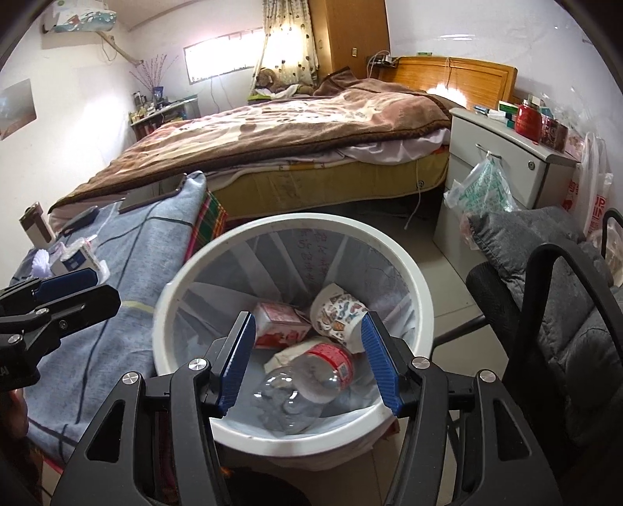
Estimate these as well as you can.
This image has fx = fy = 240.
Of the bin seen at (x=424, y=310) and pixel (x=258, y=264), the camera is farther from pixel (x=258, y=264).
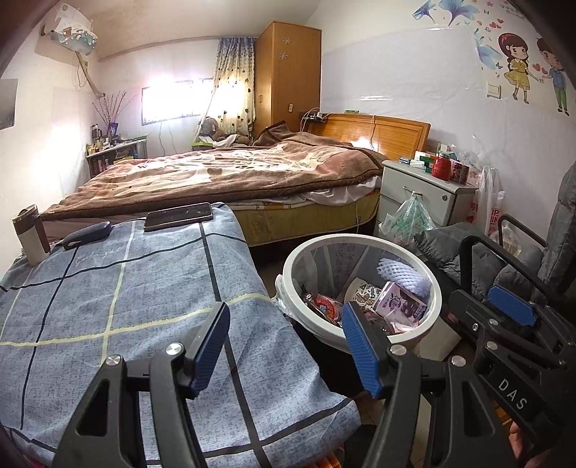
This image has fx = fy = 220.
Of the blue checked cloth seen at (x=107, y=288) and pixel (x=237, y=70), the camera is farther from pixel (x=237, y=70).
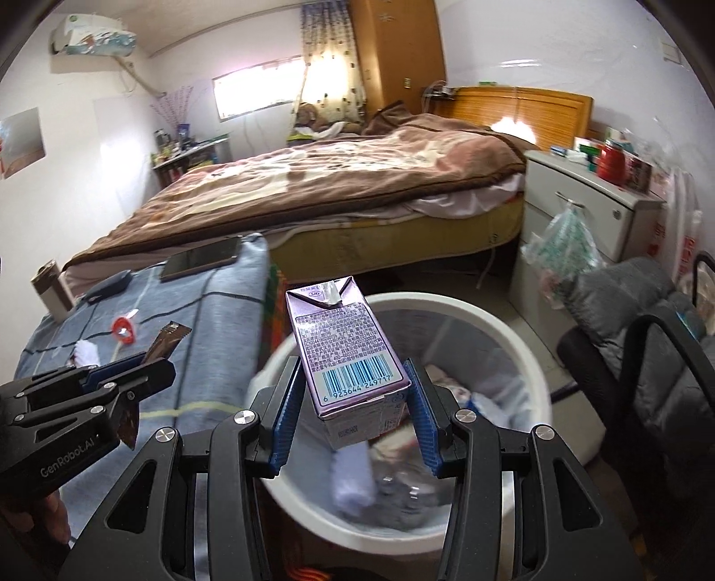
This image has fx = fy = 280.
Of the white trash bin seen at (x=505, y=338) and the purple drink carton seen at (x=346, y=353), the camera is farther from the white trash bin.
